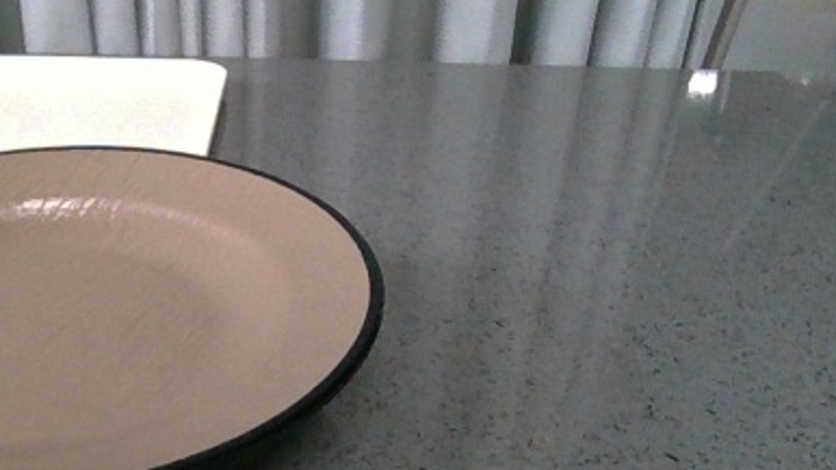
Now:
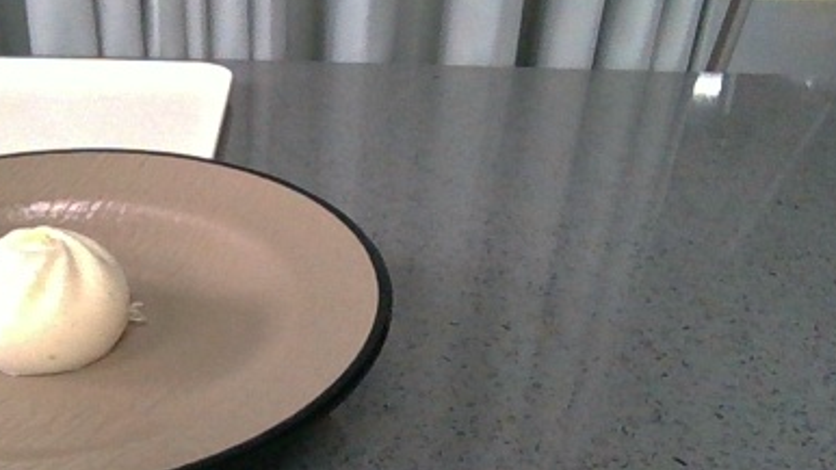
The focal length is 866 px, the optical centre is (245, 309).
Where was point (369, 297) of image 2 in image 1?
[360, 293]
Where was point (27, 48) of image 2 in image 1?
[21, 46]
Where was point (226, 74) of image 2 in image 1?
[220, 72]
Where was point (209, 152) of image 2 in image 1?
[202, 149]
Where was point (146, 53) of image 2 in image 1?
[140, 50]
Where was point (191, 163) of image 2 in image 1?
[183, 160]
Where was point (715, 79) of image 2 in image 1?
[710, 76]
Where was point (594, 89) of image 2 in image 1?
[588, 87]
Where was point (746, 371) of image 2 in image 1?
[738, 367]
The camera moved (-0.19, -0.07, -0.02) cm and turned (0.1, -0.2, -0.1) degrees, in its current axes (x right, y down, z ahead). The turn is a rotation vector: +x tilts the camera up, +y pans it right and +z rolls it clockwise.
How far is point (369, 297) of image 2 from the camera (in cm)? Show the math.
Match in image 1: (360, 293)
Lens distortion: small
Without the rotation = (360, 293) rotated by (-0.1, 0.2, 0.1) degrees = (363, 295)
Shift in x = 363 - 369 = -6 px, too small to triangulate
Depth: about 27.2 cm
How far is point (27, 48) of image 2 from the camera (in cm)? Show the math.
Match in image 1: (21, 46)
Lens distortion: small
Without the rotation = (21, 46) rotated by (-0.1, 0.2, 0.1) degrees = (25, 47)
Shift in x = 25 - 27 = -2 px, too small to triangulate
Depth: about 72.8 cm
